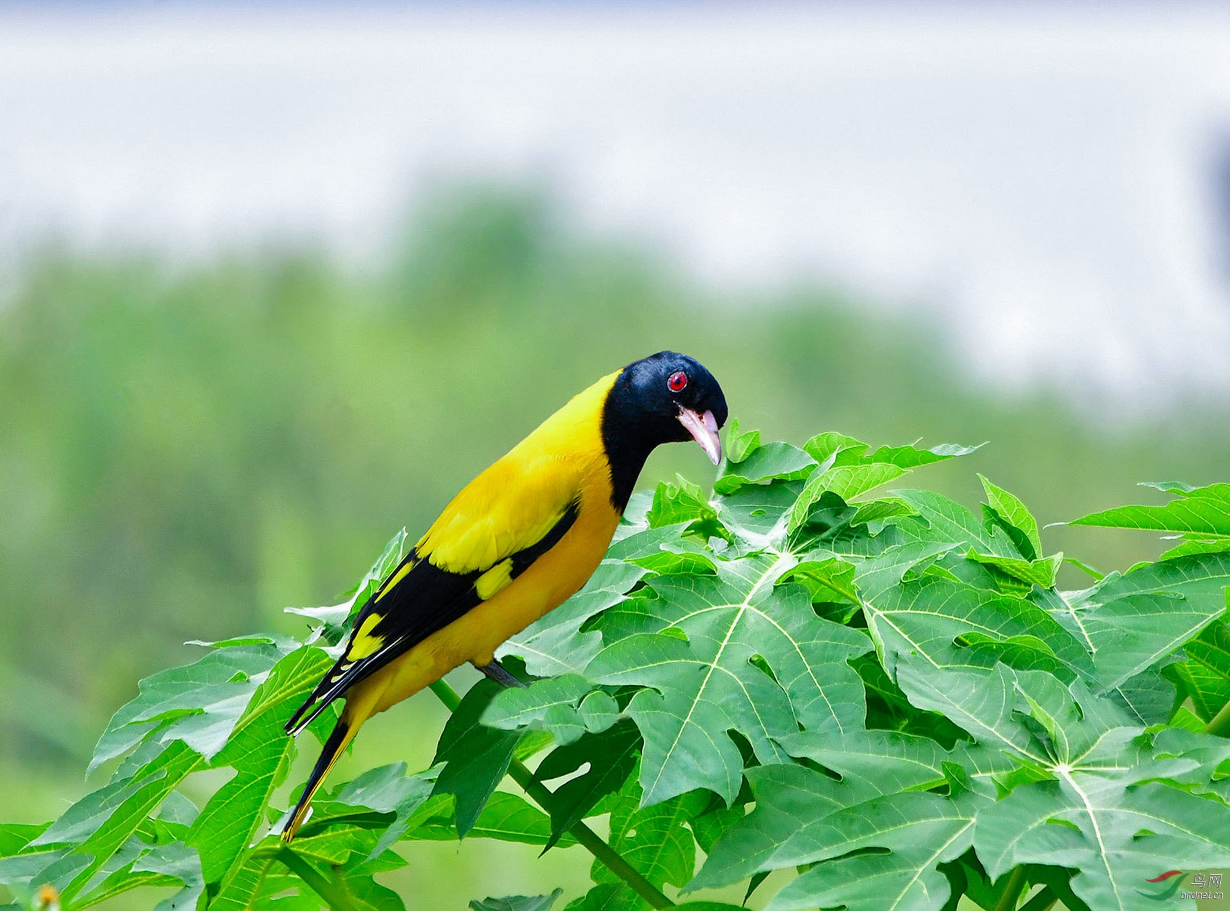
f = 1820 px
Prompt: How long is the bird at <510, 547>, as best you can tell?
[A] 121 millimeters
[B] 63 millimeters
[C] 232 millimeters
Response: C

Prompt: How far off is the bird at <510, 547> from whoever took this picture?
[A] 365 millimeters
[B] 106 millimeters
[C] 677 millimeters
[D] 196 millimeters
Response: C

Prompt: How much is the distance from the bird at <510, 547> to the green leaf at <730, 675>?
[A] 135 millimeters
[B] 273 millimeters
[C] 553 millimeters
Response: A

